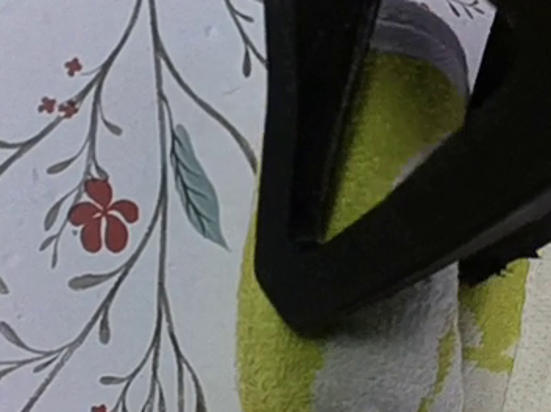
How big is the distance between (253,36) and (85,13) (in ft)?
0.14

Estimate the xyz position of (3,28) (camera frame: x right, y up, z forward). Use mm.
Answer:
(-62, 39, 106)

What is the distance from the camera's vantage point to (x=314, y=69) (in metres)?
0.07

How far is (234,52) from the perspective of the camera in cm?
12.5

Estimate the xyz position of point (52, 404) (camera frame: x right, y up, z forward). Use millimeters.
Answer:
(-48, -43, 103)

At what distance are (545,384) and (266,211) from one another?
0.285ft

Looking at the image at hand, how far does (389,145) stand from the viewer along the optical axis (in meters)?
0.09

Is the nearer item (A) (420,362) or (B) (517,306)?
(A) (420,362)

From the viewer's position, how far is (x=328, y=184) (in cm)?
8.5

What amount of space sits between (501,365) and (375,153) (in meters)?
0.07

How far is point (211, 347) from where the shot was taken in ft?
0.38

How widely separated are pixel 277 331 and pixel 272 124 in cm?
3.5

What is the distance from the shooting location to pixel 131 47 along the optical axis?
116 millimetres

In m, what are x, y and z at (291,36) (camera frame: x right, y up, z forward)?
(0.002, 0.023, 0.071)

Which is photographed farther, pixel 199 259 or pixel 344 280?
pixel 199 259

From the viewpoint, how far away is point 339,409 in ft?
0.27

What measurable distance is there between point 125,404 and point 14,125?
64 mm

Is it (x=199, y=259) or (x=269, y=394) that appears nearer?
(x=269, y=394)

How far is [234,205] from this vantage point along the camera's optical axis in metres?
0.12

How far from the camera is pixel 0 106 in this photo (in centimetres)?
10.5
